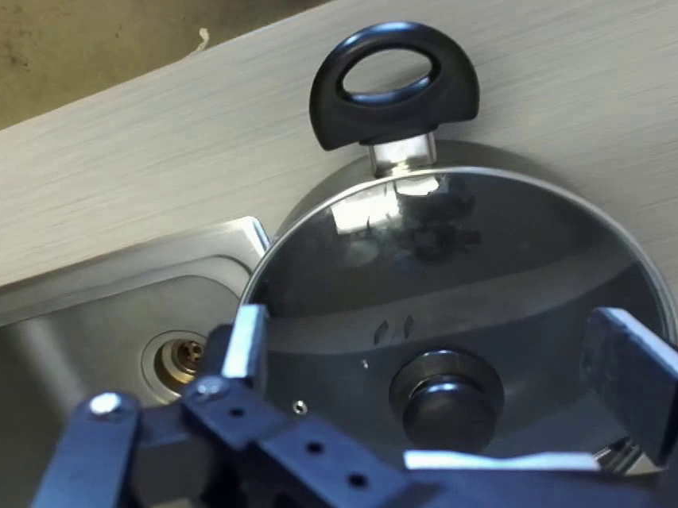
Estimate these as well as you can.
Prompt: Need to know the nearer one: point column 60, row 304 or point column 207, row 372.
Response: point column 207, row 372

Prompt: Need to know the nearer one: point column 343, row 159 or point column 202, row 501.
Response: point column 202, row 501

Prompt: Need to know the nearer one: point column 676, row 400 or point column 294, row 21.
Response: point column 676, row 400

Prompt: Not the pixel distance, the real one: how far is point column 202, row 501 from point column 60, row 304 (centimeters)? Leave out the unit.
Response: 42.0

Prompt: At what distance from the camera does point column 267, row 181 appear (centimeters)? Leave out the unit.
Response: 41.9

